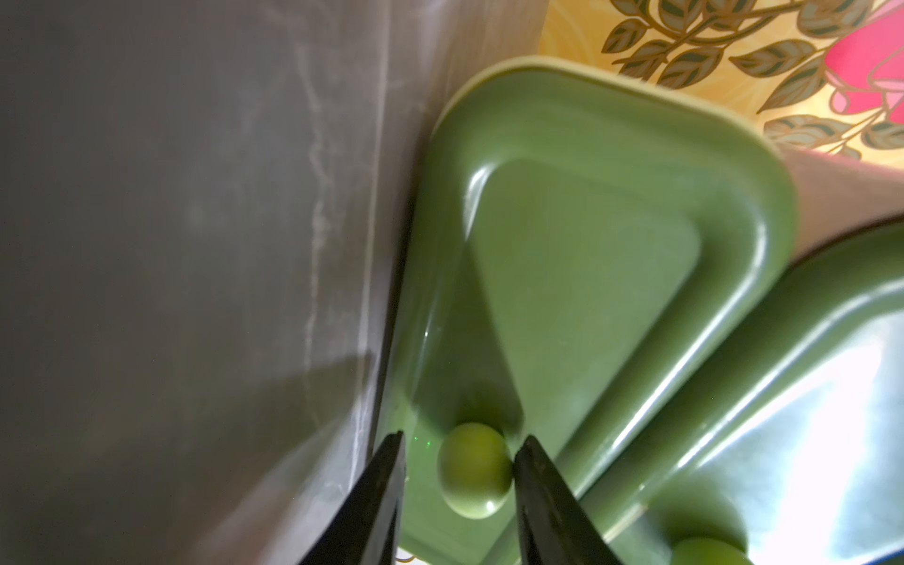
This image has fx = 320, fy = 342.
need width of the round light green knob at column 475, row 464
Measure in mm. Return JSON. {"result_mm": 21}
